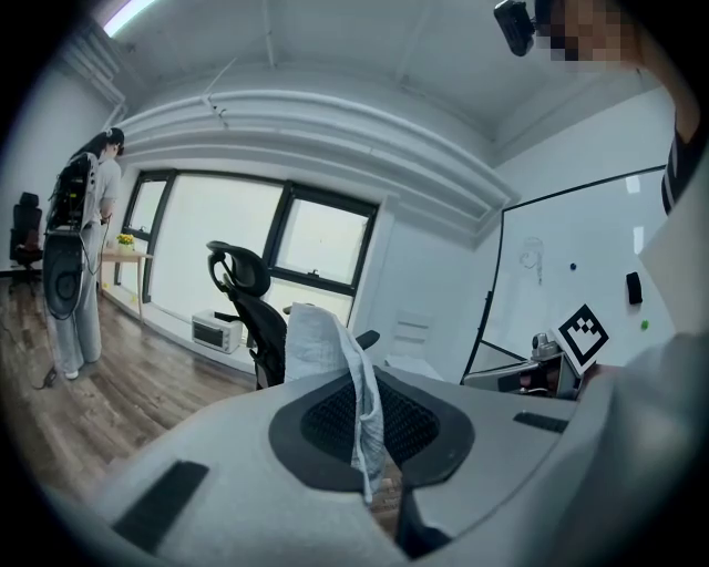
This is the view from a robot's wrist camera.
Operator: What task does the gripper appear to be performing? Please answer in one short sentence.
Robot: The gripper appears to be handling a piece of light-coloured cloth.
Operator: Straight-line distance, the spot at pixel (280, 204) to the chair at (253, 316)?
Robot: 132cm
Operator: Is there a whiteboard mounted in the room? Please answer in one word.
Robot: Yes
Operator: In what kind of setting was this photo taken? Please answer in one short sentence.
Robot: The photo was taken in an indoor room with white walls, large windows and a wood-look floor.
